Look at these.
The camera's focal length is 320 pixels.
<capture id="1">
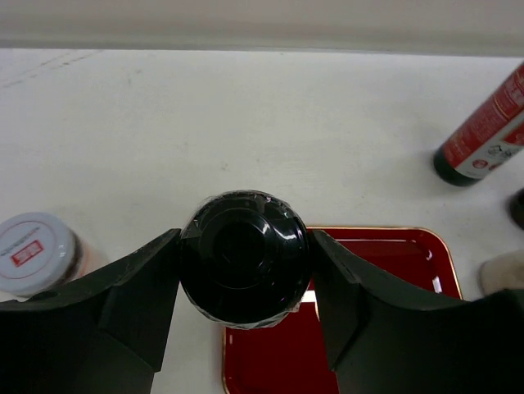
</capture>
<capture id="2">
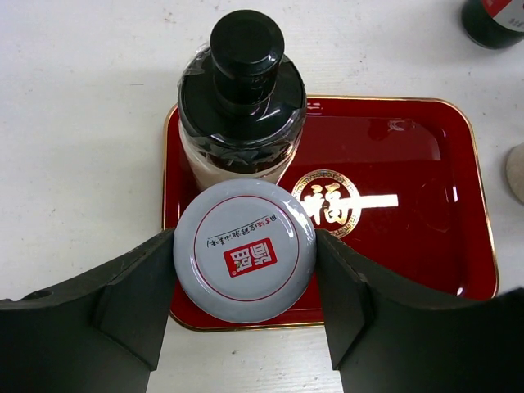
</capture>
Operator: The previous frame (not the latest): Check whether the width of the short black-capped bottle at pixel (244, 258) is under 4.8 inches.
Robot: Yes.
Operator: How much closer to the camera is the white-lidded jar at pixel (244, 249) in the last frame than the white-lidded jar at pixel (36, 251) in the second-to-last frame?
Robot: 4.3 inches.
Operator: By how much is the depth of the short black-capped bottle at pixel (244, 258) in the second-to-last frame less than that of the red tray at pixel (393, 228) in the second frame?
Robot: 4.9 inches.
